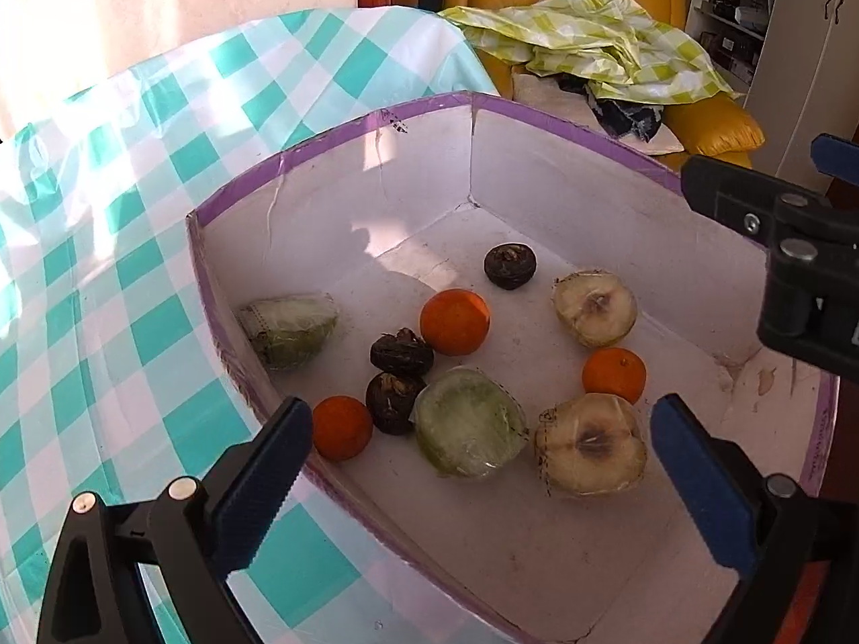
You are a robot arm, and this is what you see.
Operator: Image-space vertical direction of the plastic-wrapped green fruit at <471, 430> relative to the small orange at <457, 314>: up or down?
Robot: down
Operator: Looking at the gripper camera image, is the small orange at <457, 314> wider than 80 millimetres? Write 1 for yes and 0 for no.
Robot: 0
